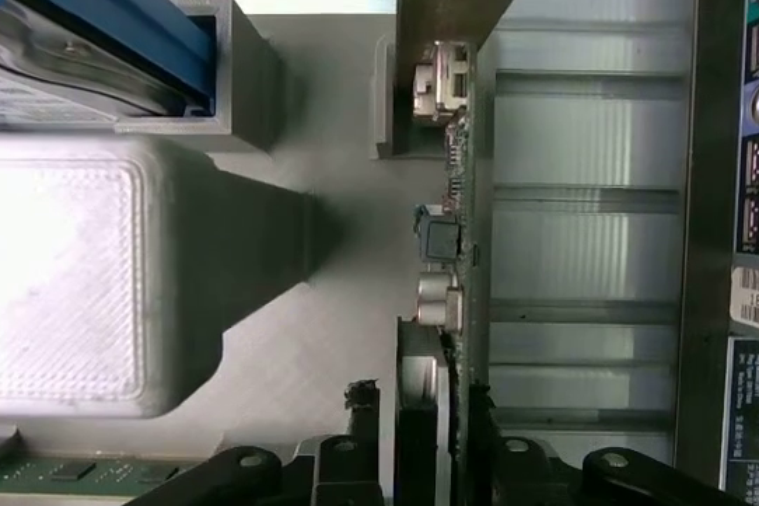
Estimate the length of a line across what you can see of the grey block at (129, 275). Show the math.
Real size ~ 2.7 cm
Edges: (126, 418), (132, 139)
Size in pixels = sqrt((132 - 126)**2 + (418 - 139)**2) = 279 px
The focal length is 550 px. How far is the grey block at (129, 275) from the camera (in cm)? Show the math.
Distance = focal length * real size / size in pixels = 550 * 2.7 / 279 = 5.3 cm
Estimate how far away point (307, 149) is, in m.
0.190
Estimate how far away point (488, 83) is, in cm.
18.9
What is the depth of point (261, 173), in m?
0.191
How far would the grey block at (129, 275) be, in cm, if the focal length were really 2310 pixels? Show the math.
Distance = focal length * real size / size in pixels = 2310 * 2.7 / 279 = 22.4 cm
